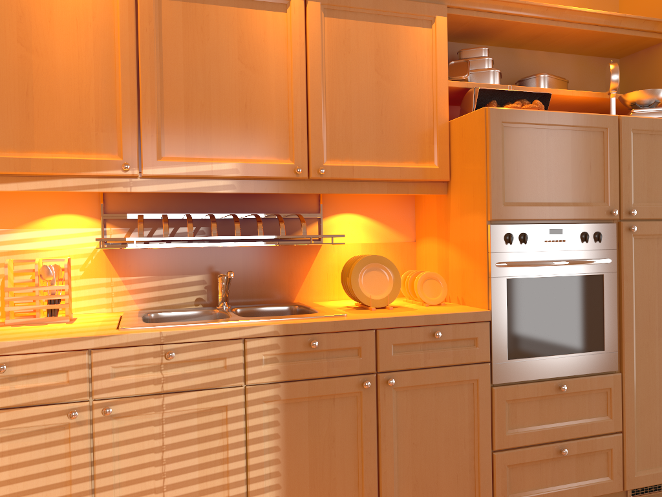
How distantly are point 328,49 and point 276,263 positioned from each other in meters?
0.89

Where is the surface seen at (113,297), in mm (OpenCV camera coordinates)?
(-851, 191, 2242)

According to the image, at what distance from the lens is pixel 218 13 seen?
80.6 inches

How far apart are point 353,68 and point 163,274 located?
1.10 meters

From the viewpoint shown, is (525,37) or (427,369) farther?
(525,37)

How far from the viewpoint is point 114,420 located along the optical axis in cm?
169

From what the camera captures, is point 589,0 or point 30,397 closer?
point 30,397

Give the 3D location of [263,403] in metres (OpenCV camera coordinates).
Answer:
(-0.21, 0.49, 1.82)

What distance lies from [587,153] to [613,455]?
1193mm

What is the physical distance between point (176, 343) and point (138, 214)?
2.36 ft

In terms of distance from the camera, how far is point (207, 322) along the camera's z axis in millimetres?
1836

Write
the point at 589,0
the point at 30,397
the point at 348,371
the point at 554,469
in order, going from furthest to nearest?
the point at 589,0 → the point at 554,469 → the point at 348,371 → the point at 30,397

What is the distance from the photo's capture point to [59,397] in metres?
1.64

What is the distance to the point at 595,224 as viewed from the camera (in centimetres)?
223

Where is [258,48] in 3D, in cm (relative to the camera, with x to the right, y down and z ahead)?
(-26, -73, 209)

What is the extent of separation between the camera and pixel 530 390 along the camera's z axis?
214 cm

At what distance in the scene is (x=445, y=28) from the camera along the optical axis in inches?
91.3

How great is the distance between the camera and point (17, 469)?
1617 millimetres

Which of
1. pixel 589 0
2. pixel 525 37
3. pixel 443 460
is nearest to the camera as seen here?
pixel 443 460

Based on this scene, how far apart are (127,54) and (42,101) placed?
316mm

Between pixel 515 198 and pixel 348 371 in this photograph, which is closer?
pixel 348 371

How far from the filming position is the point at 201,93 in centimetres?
203

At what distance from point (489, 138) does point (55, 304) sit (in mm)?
1637
